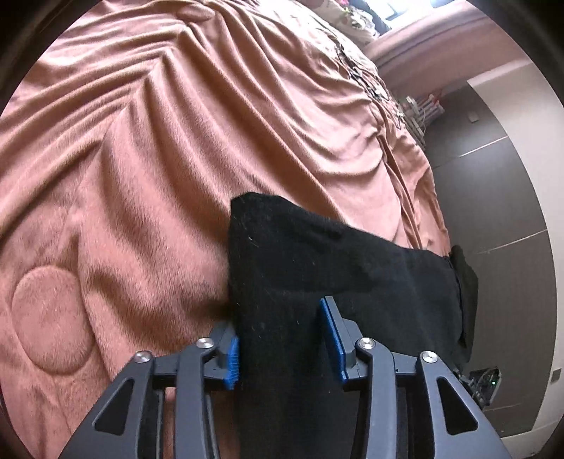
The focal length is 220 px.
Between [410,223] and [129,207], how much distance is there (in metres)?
0.382

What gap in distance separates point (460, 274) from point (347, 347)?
55.5cm

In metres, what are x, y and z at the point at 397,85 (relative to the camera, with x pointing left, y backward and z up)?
(-0.785, -1.039, 1.085)

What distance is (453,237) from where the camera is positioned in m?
1.150

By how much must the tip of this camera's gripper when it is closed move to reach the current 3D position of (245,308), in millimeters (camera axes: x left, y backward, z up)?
(18, 27, 3)

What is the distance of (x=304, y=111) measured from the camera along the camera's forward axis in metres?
0.223

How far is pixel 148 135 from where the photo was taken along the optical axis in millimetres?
105

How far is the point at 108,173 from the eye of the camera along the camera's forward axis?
0.084 m

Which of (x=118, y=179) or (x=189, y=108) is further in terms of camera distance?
(x=189, y=108)

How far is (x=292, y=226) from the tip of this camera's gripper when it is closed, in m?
0.047

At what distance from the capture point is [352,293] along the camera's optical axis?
151 millimetres

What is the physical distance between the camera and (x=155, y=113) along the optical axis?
110 mm

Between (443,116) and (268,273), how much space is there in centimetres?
190.8

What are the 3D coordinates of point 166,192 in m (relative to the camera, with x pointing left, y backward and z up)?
(0.066, -0.108, 0.030)

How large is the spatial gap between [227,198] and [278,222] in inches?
1.37

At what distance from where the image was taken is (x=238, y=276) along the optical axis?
112mm

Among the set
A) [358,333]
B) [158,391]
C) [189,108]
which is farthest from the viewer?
[189,108]

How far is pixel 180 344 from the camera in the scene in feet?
0.311

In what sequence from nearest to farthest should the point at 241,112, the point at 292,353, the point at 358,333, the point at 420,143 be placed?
the point at 358,333
the point at 292,353
the point at 241,112
the point at 420,143

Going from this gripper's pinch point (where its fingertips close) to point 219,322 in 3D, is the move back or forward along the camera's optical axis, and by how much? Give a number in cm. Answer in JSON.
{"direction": "back", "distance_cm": 3.3}

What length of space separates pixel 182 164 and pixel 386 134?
16.58 inches

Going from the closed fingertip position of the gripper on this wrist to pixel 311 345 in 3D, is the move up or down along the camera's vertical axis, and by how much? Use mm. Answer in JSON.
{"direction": "down", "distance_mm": 23}

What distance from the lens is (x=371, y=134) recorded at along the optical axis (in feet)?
1.070

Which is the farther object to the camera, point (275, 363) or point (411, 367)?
point (275, 363)

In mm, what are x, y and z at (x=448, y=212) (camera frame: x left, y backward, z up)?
(-1153, -1185, 223)

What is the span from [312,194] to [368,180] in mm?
131
